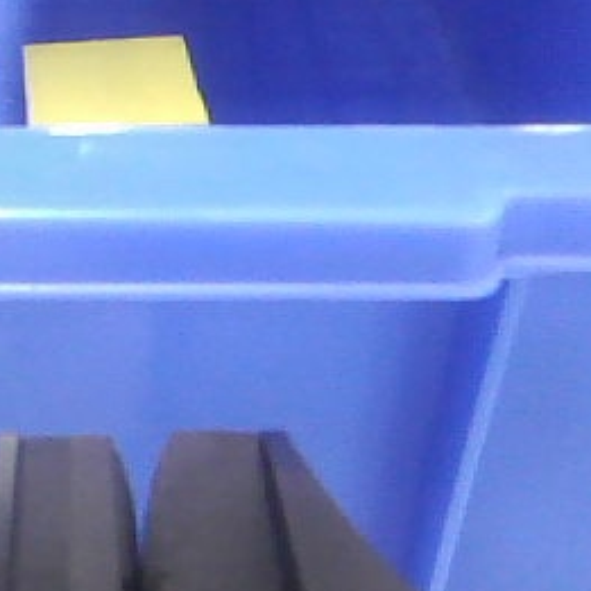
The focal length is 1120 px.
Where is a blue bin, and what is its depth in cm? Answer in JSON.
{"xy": [98, 383], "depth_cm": 18.8}
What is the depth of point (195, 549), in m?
0.092
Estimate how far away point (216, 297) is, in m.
0.170
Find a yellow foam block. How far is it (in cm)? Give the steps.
Position in the image: (114, 82)
Endpoints: (26, 89), (196, 79)
Size in the image = sqrt((196 - 26)**2 + (89 - 79)**2) = 170 px
True size ~ 6.0 cm
Distance = focal length * true size / size in the image = 1120 * 6.0 / 170 = 39.5 cm
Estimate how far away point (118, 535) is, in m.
0.092
